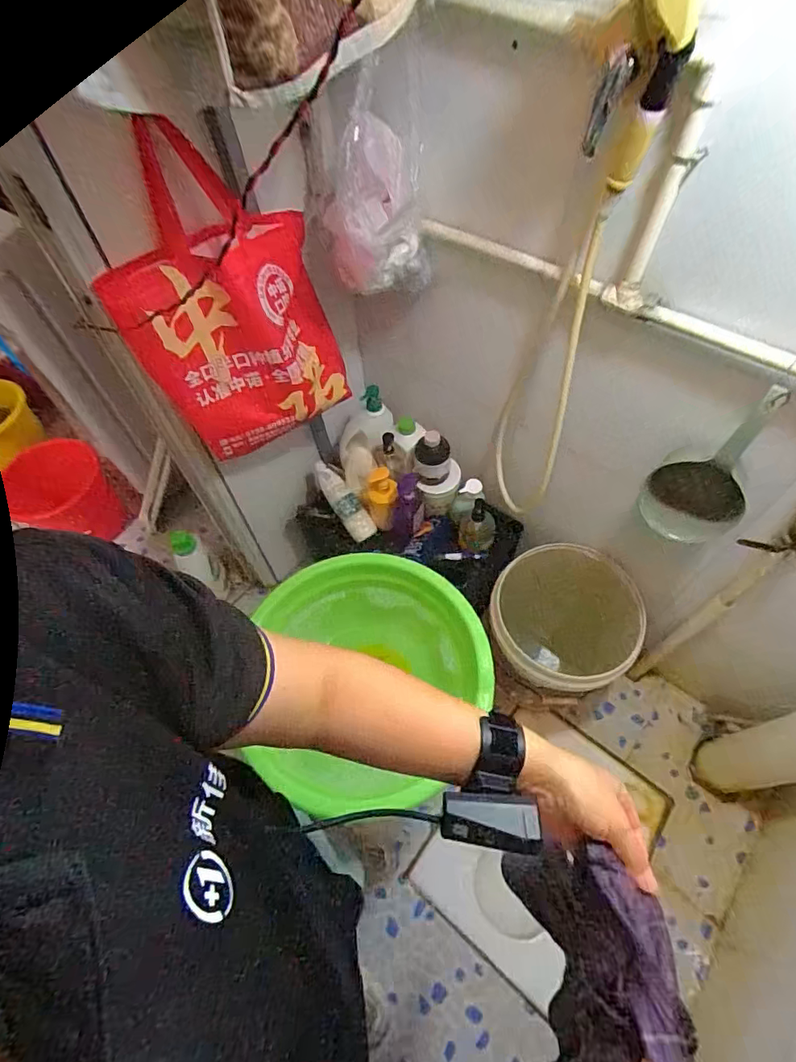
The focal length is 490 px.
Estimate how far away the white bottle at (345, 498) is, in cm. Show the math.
Endpoints: (318, 462), (368, 539)
Actual span ~ 23.0 cm
Span in the image = sqrt((368 - 318)**2 + (539 - 462)**2) = 92 px
Distance from the camera = focal length * actual span / span in the image = 490 * 23.0 / 92 = 122.5 cm
